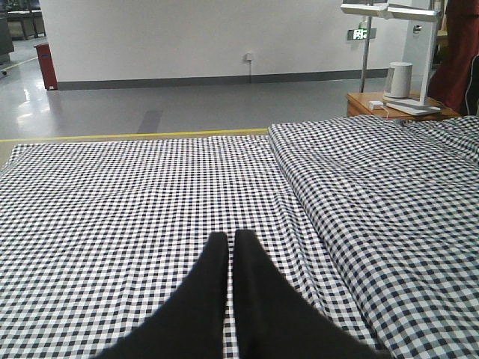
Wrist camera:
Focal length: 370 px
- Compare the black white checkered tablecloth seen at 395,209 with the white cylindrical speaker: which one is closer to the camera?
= black white checkered tablecloth
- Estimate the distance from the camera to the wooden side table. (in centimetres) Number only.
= 195.3
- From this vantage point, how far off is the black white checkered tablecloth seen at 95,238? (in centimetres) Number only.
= 89.5
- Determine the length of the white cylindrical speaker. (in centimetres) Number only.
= 18.1
